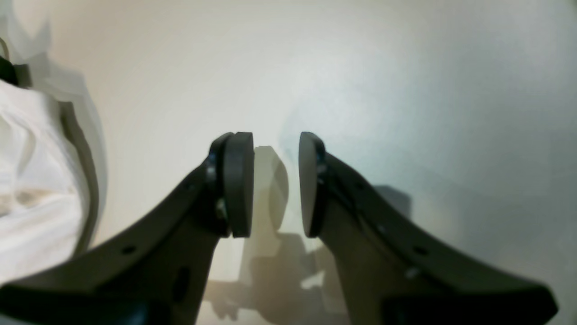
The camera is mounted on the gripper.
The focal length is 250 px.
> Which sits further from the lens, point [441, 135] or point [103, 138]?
That's point [103, 138].
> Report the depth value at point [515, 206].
It's 12.7 centimetres away.
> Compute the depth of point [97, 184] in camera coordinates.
I'd estimate 17.1 centimetres.
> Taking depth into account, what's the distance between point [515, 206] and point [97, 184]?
About 25.4 centimetres apart.
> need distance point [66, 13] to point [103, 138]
~9.4 centimetres
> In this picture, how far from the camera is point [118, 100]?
About 16.5 centimetres from the camera.
